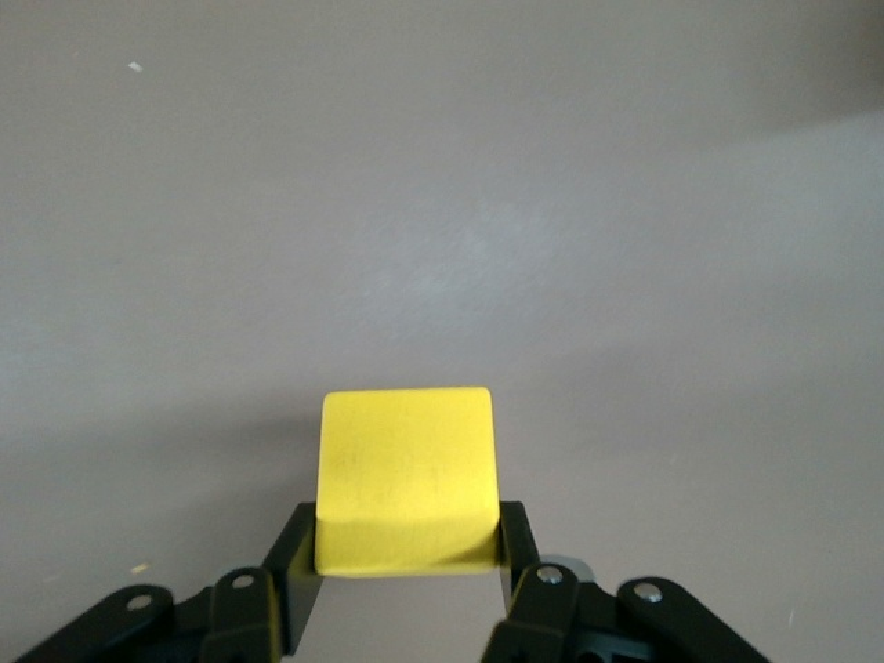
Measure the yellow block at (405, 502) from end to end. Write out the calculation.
Physical size ≈ 4.8 cm
Endpoints: (401, 389), (408, 574)
Apparent size = sqrt((408 - 401)^2 + (574 - 389)^2) = 185 px
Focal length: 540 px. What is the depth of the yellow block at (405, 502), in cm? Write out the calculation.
Depth = focal length * physical size / apparent size = 540 * 4.8 / 185 = 14.0 cm
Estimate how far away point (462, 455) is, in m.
0.145
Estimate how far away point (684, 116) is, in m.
0.317
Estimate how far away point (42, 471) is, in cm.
28.2
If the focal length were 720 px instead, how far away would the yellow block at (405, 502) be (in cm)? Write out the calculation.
Depth = focal length * physical size / apparent size = 720 * 4.8 / 185 = 18.7 cm
